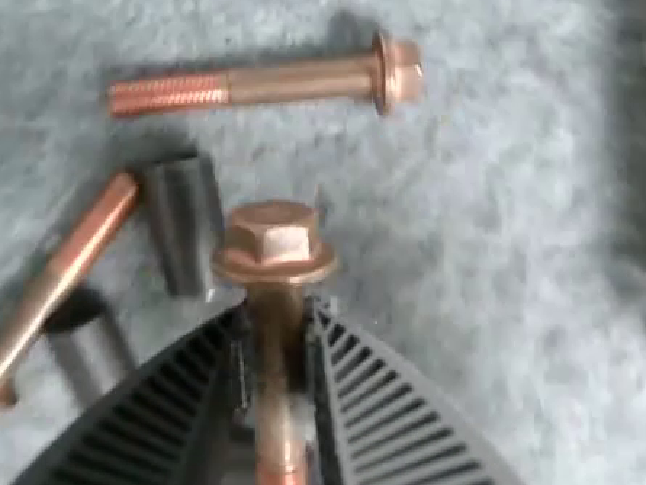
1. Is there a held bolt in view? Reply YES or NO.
YES
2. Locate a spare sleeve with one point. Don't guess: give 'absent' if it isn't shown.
column 182, row 224
